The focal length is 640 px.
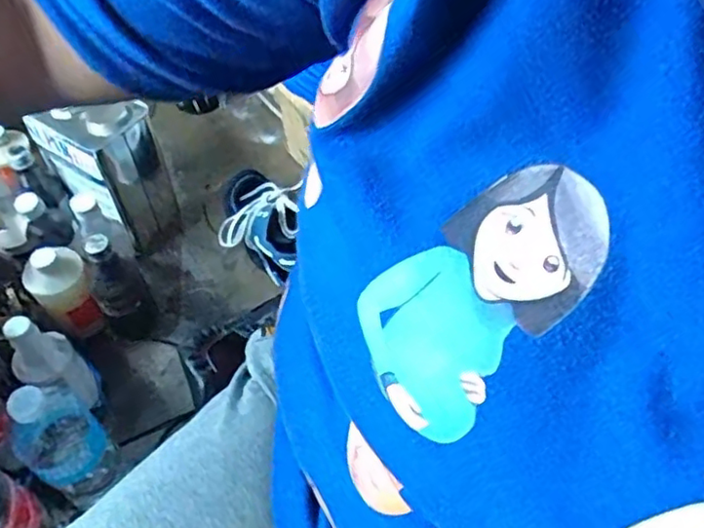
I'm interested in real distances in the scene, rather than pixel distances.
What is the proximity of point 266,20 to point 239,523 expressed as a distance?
0.864 ft

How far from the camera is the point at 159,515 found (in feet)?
1.163

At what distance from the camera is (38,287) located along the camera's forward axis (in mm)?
796

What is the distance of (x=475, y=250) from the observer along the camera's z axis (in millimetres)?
187

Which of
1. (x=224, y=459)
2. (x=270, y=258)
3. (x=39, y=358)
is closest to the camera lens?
(x=224, y=459)

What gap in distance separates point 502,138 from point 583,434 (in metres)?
0.086

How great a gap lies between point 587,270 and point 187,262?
0.865 m

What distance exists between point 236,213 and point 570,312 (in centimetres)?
80.6

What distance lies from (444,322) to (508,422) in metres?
0.033

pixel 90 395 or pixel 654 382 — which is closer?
pixel 654 382

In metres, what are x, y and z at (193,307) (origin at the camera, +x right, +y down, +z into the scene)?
(-0.233, 0.064, 0.936)

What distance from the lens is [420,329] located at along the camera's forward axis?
0.623 feet

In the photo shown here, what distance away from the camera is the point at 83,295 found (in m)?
0.834

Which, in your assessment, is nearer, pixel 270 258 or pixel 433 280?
pixel 433 280

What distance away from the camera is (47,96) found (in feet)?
0.966

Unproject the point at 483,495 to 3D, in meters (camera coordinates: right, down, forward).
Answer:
(0.040, 0.070, 0.193)

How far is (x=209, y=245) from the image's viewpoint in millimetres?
1001

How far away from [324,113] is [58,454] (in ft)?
1.867

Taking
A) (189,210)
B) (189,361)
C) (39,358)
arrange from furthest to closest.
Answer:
(189,210)
(39,358)
(189,361)

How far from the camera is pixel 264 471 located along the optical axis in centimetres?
36.5

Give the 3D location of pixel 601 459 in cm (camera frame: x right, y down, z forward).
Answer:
(6.8, 5.3, 17.2)

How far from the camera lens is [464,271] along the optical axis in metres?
0.186

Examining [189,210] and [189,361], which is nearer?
[189,361]
